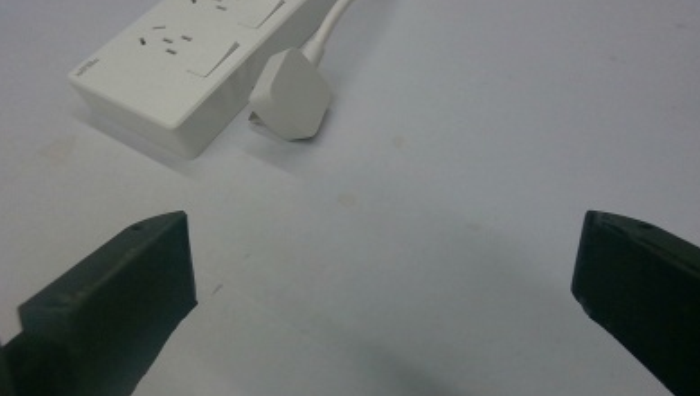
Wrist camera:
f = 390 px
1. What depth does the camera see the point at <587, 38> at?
around 9.2 inches
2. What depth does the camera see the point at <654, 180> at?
around 7.1 inches
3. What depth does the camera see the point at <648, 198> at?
around 6.9 inches
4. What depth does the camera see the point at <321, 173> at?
around 7.7 inches
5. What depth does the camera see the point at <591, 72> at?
around 8.6 inches
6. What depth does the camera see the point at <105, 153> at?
around 8.4 inches
